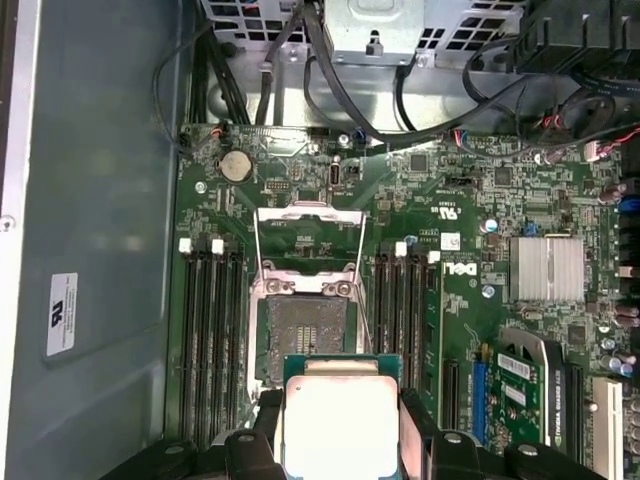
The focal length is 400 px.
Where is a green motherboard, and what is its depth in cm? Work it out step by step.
Position in the image: (323, 242)
Opposite edges: (171, 282), (612, 304)
Apparent span = √((612 − 171)² + (304 − 282)²) = 442 px
True span ≈ 29.7 cm
Distance = focal length × true span / apparent span = 400 × 29.7 / 442 = 26.9 cm
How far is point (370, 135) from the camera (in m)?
0.247
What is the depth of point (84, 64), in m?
0.160
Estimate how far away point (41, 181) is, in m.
0.137
